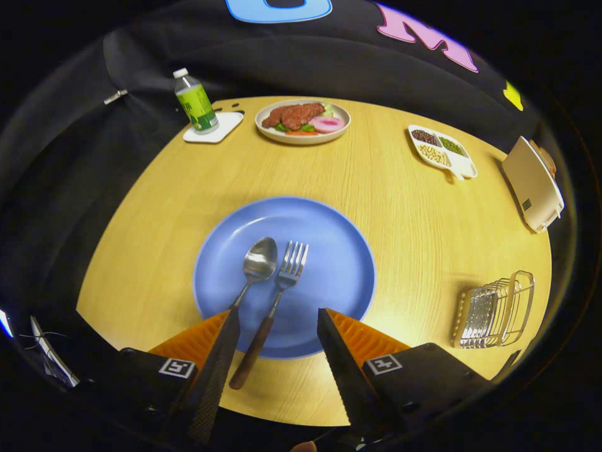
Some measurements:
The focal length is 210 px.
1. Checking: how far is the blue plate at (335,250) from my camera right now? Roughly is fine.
About 10 in.
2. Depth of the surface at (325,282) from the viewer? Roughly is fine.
About 9 in.
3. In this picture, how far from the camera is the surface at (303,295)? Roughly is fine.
About 9 in.
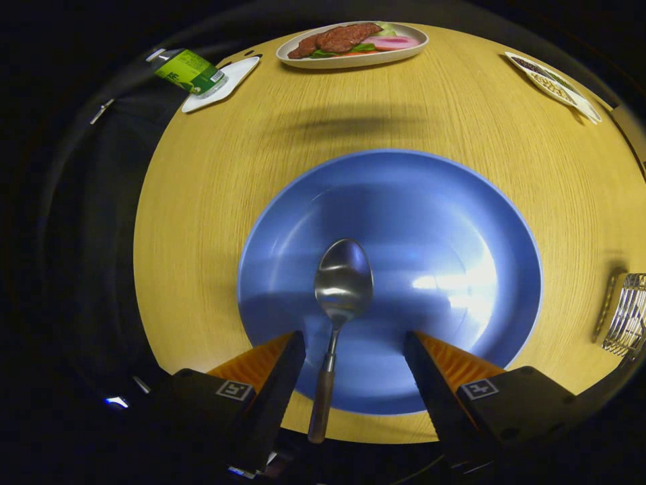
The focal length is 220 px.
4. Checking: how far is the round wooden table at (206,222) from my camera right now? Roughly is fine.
About 8 in.
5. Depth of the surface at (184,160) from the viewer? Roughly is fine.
About 9 in.
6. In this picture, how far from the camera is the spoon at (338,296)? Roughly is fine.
About 6 in.
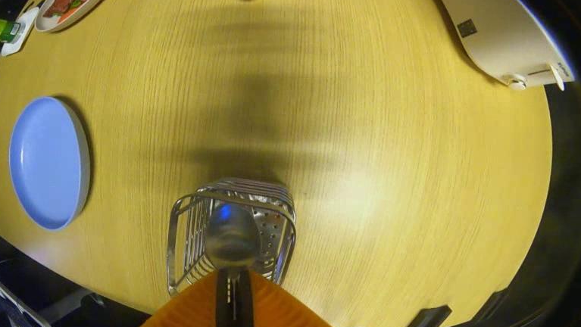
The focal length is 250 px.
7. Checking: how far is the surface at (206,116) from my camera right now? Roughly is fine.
About 9 in.
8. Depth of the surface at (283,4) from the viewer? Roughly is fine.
About 9 in.
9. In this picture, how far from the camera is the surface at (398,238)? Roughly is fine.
About 9 in.
